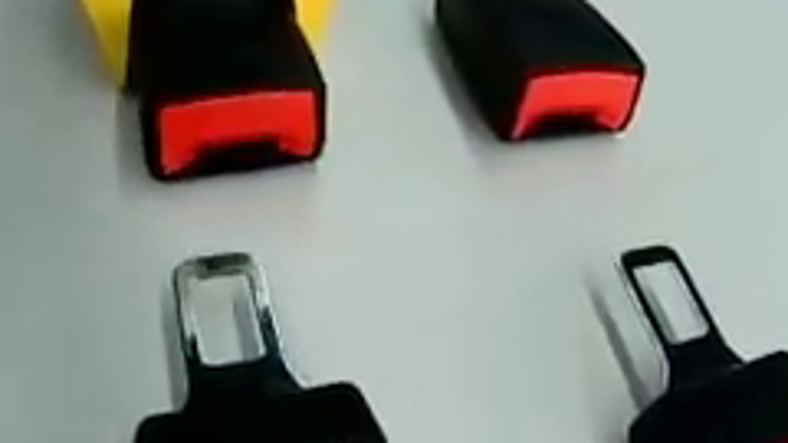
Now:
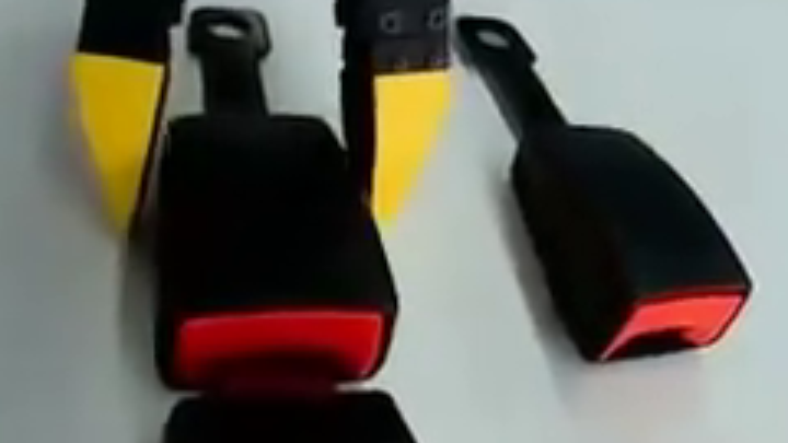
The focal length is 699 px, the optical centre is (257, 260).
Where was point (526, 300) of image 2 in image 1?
[451, 106]
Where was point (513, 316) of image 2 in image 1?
[440, 120]
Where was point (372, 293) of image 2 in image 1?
[305, 81]
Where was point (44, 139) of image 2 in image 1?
[47, 32]
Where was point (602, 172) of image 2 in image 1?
out of view
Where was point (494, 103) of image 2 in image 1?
out of view
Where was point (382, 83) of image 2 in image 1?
out of view
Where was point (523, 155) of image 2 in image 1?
out of view
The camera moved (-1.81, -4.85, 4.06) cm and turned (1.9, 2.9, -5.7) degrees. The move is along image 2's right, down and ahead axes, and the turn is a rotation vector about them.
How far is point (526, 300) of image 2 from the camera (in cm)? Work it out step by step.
Match in image 1: (451, 106)
Lens distortion: too large to triangulate
Depth ≈ 17.8 cm
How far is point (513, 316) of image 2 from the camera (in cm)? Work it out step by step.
Match in image 1: (440, 120)
Lens distortion: too large to triangulate
Depth ≈ 17.5 cm
